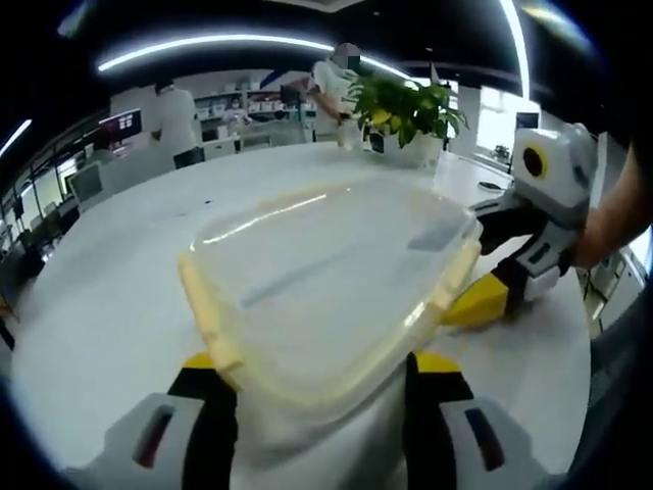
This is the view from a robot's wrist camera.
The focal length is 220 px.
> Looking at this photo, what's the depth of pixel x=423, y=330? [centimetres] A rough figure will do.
11 centimetres
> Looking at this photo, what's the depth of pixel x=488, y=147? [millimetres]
3605 millimetres
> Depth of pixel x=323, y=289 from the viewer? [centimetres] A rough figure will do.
15 centimetres
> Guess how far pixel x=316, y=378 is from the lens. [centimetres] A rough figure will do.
9 centimetres
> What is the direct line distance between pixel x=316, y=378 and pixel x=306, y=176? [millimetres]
433 millimetres
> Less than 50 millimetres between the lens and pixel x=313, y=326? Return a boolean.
false
